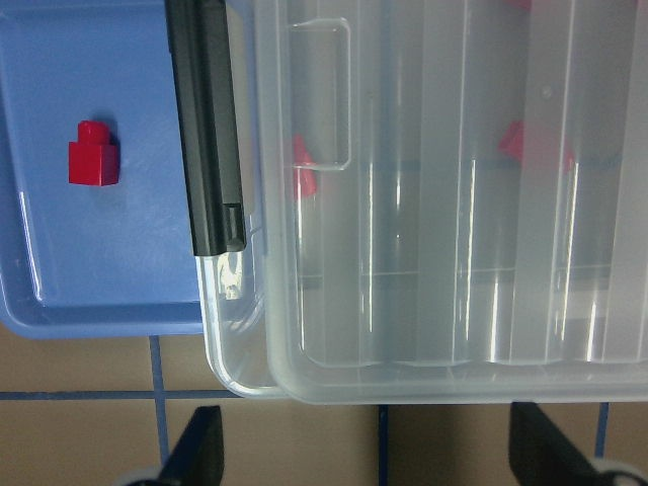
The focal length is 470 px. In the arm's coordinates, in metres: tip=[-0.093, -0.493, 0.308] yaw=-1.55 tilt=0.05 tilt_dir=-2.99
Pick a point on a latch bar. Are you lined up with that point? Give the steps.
Latch bar: at (208, 132)
Spot straight below the gripper: (339, 253)
Offset right in the picture ≈ -0.080 m
Offset up in the picture ≈ 0.105 m
Picture right, in the arm's axes = (cos(yaw), sin(yaw)) = (cos(-1.55), sin(-1.55)) = (0.021, -1.000)
Picture up, in the arm's axes = (-sin(yaw), cos(yaw)) = (1.000, 0.021)
Move = offset right × picture right + offset up × picture up = -0.080 × (0.021, -1.000) + 0.105 × (1.000, 0.021) = (0.103, 0.082) m
Goal = tip + move = (-0.093, -0.493) + (0.103, 0.082) = (0.010, -0.411) m
Distance to move = √(0.103² + 0.082²) = 0.132 m
Lined up (within 0.02 m)? 0.132 ≥ 0.02, so no
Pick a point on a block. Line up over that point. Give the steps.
Block: at (93, 157)
Spot straight below the gripper: (339, 253)
Offset right in the picture ≈ -0.218 m
Offset up in the picture ≈ 0.097 m
Picture right, in the arm's axes = (cos(yaw), sin(yaw)) = (cos(-1.55), sin(-1.55)) = (0.021, -1.000)
Picture up, in the arm's axes = (-sin(yaw), cos(yaw)) = (1.000, 0.021)
Move = offset right × picture right + offset up × picture up = -0.218 × (0.021, -1.000) + 0.097 × (1.000, 0.021) = (0.092, 0.220) m
Goal = tip + move = (-0.093, -0.493) + (0.092, 0.220) = (-0.001, -0.273) m
Distance to move = √(0.092² + 0.220²) = 0.238 m
Lined up before moving (within 0.02 m)? 0.238 ≥ 0.02, so no
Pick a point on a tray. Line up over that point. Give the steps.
Tray: at (91, 284)
Spot straight below the gripper: (339, 253)
Offset right in the picture ≈ -0.249 m
Offset up in the picture ≈ -0.027 m
Picture right, in the arm's axes = (cos(yaw), sin(yaw)) = (cos(-1.55), sin(-1.55)) = (0.021, -1.000)
Picture up, in the arm's axes = (-sin(yaw), cos(yaw)) = (1.000, 0.021)
Move = offset right × picture right + offset up × picture up = -0.249 × (0.021, -1.000) + (-0.027) × (1.000, 0.021) = (-0.032, 0.248) m
Goal = tip + move = (-0.093, -0.493) + (-0.032, 0.248) = (-0.125, -0.245) m
Distance to move = √((-0.032)² + 0.248²) = 0.250 m
Lined up before moving (within 0.02 m)? 0.250 ≥ 0.02, so no
